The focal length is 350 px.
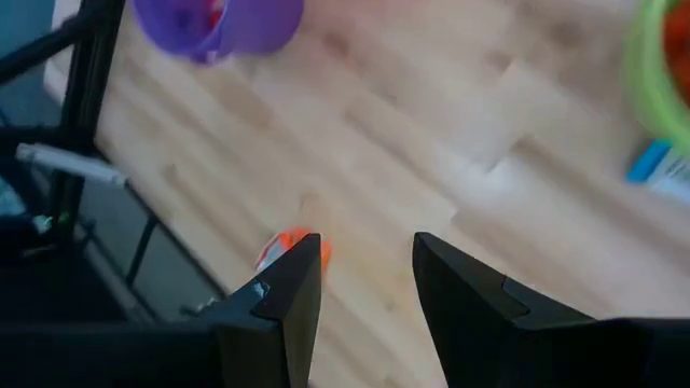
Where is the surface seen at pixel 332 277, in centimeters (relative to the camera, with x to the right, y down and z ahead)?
(-1.2, 10.3, 42.2)

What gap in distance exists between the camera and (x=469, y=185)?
326 millimetres

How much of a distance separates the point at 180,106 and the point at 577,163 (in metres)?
0.49

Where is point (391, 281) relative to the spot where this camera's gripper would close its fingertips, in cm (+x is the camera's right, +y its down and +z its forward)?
(4.3, 8.0, 27.4)

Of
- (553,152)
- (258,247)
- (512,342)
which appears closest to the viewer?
(512,342)

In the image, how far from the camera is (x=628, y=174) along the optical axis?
0.27 m

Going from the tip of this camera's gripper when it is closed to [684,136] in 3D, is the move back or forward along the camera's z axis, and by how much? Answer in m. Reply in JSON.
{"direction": "forward", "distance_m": 0.060}

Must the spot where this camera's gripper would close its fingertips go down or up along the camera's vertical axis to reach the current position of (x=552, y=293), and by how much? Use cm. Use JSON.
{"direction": "down", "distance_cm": 7.1}

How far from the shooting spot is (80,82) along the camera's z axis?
0.59 metres

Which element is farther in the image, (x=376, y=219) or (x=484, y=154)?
(x=376, y=219)

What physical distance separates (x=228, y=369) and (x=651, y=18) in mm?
223

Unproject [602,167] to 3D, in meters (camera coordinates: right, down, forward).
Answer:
(0.205, -0.019, 0.273)

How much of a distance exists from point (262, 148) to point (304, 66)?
0.377ft

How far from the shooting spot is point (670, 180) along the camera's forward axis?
0.24 m

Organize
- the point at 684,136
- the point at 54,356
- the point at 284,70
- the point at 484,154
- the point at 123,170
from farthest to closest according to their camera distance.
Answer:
the point at 123,170 → the point at 284,70 → the point at 484,154 → the point at 684,136 → the point at 54,356

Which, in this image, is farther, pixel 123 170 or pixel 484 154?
pixel 123 170

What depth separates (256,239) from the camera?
47.3cm

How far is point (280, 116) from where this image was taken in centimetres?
41.9

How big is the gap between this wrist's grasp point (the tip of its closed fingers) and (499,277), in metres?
0.04

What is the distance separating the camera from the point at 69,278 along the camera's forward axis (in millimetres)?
2511

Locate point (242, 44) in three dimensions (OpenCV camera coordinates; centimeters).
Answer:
(-9.7, -14.3, 33.7)

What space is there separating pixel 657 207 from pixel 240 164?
1.398ft

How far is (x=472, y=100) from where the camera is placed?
1.023 feet

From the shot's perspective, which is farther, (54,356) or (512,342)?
(512,342)

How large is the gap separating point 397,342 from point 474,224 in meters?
0.17

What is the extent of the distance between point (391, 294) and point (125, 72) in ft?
1.74

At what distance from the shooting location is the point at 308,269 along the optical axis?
0.255 ft
